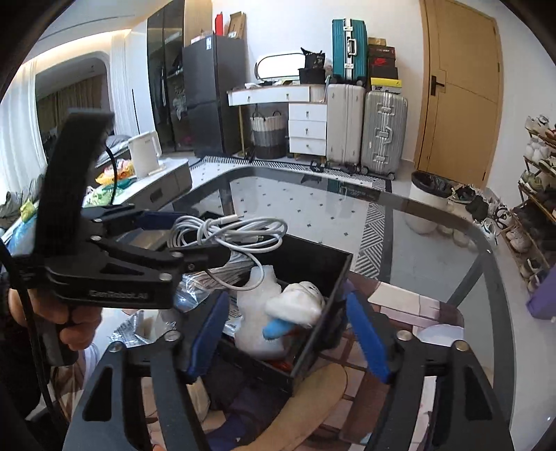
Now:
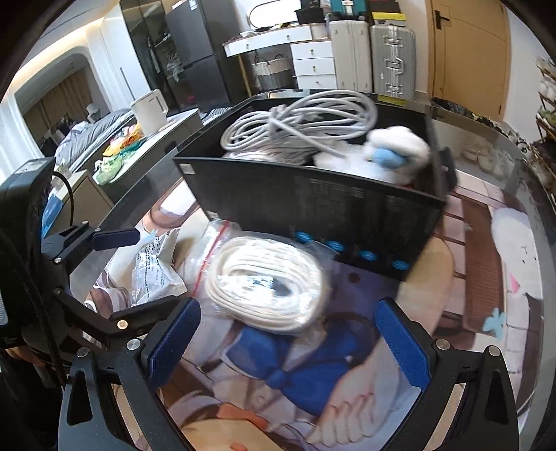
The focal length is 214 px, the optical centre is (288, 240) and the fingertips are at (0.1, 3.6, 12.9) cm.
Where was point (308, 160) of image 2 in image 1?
[243, 277]
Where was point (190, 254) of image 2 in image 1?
[148, 333]
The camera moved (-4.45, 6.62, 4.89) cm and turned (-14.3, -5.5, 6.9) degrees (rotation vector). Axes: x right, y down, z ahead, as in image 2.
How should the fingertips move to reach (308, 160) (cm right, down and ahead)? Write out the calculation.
In image 1: (243, 277)
Lens distortion: too large to triangulate
Depth by eye: about 17.6 cm
Right of the camera: about 1.7 cm
Down from the camera: about -6.9 cm
From the fingertips = (right, down, depth) - fingertips = (1.7, -6.9, 17.6) - (0.1, 3.6, 12.9) = (1.6, -10.5, 4.7) cm
If I closed now, would that point be between the fingertips? no
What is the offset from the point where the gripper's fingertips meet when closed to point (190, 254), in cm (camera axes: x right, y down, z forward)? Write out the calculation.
In image 1: (148, 333)
Lens distortion: too large to triangulate
Depth by eye: about 17.1 cm
Right of the camera: about -8.5 cm
Down from the camera: about 1.3 cm
From the fingertips = (right, down, depth) - fingertips = (-8.5, 1.3, 17.1) - (0.1, 3.6, 12.9) = (-8.6, -2.3, 4.2) cm
If I closed now, would that point be between the fingertips? no
